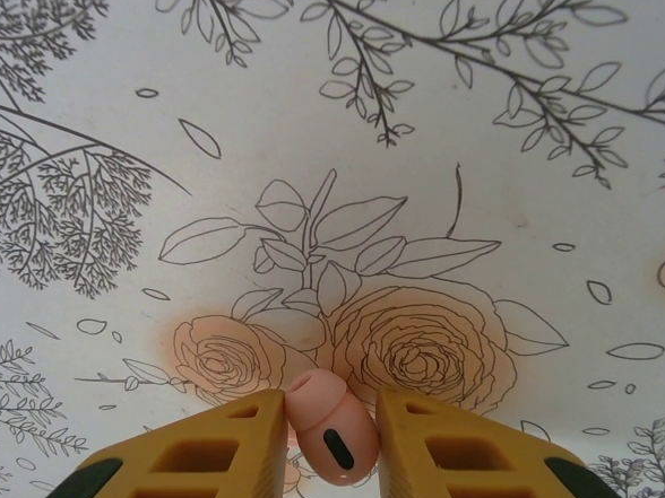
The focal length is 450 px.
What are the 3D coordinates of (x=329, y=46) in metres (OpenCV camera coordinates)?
(0.000, -0.030, 0.065)

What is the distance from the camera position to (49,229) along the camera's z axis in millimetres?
92

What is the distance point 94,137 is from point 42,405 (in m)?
0.09

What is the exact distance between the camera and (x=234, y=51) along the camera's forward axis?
0.222 feet

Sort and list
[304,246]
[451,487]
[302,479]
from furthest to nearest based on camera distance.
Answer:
[302,479]
[304,246]
[451,487]

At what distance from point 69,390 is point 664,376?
0.446ft

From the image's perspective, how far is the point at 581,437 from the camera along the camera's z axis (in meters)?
0.09

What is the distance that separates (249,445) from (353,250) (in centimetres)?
3.6

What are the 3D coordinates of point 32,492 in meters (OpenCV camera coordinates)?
(-0.101, 0.082, 0.148)

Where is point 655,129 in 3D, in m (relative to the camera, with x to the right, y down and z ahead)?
(0.045, -0.017, 0.062)

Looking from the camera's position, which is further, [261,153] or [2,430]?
[2,430]

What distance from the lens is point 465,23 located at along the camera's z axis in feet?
0.20

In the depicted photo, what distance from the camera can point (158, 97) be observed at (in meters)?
0.07

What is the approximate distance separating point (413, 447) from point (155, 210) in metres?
0.06

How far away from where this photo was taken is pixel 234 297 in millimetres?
91

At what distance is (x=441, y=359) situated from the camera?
89 mm

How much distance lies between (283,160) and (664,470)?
0.10 m

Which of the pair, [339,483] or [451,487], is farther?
[339,483]

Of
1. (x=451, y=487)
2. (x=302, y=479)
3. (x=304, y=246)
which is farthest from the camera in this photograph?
(x=302, y=479)

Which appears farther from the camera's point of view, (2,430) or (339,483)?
(2,430)

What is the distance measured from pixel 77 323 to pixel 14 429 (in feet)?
0.19

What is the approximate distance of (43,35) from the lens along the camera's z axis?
0.07 metres

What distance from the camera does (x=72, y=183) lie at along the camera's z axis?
8.5cm
